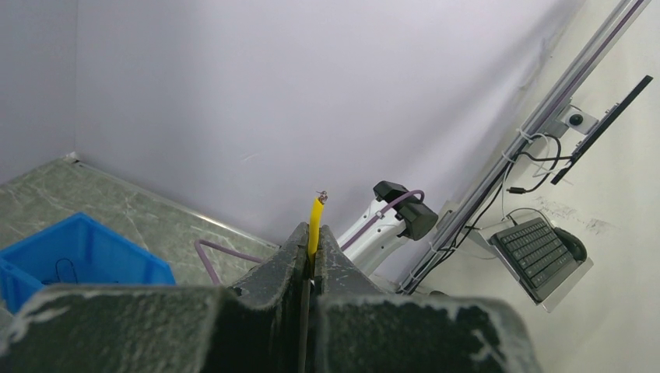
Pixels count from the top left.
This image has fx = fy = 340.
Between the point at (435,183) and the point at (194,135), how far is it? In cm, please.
62.3 cm
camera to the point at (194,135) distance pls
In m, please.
0.857 m
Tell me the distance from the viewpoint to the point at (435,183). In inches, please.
33.2 in
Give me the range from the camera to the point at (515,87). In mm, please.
751 mm
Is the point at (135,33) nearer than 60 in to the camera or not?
Yes
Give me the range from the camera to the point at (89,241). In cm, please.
64.1 cm
